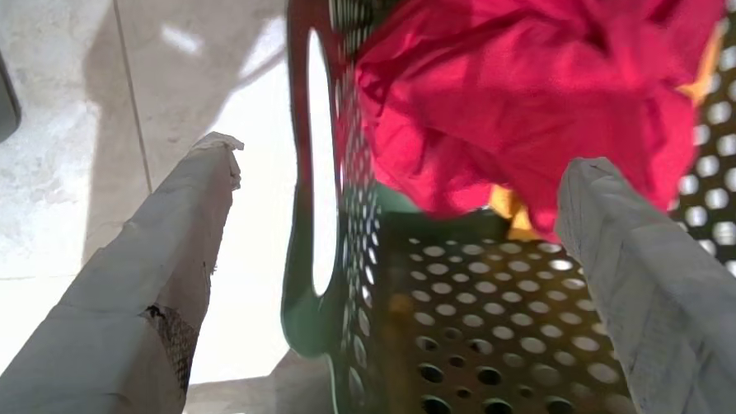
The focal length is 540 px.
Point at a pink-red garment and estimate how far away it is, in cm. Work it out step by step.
Location: (527, 60)
Edge pixels: (391, 16), (697, 74)
Size in pixels = √((697 - 391)² + (74 - 16)²) = 311 px
Real size ≈ 19.4 cm
Depth = focal length × real size / size in pixels = 540 × 19.4 / 311 = 33.7 cm
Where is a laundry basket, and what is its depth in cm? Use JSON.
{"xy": [451, 322], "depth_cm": 39.2}
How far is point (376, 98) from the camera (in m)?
0.363
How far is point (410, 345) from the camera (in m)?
0.367
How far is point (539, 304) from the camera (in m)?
0.414
